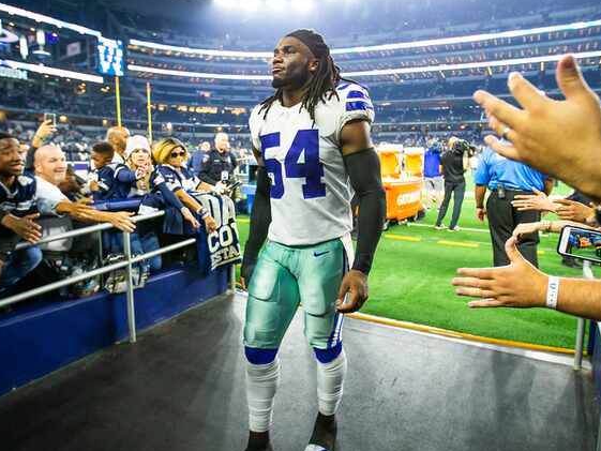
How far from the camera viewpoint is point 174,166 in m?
4.52

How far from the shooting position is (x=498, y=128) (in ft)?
2.73

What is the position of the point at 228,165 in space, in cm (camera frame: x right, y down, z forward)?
(-168, -144, 901)

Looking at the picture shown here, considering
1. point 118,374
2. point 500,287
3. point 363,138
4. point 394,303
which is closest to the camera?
point 500,287

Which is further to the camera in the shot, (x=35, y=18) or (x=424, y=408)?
(x=35, y=18)

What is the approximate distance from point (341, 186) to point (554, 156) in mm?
1428

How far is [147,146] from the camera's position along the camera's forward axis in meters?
4.94

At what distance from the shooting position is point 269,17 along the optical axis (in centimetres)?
5642

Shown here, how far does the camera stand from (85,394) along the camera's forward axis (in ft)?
9.85

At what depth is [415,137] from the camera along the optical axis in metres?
45.1

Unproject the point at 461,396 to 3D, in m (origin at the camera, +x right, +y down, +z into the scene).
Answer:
(1.19, 1.25, 2.89)

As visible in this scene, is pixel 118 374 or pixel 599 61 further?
pixel 599 61

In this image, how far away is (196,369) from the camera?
3358mm

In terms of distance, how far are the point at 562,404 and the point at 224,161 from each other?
299 inches

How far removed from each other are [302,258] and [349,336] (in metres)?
1.97

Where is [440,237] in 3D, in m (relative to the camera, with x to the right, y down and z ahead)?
(3.02, 0.23, 8.22)

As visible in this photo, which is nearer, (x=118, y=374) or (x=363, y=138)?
(x=363, y=138)

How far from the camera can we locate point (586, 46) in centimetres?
4047

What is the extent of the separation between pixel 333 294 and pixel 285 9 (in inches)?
2376

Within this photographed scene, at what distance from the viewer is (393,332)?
151 inches

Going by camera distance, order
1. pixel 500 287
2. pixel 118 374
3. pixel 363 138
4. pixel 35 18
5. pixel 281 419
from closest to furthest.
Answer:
pixel 500 287 < pixel 363 138 < pixel 281 419 < pixel 118 374 < pixel 35 18

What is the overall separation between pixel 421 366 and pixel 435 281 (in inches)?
92.7

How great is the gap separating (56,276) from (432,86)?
176 ft
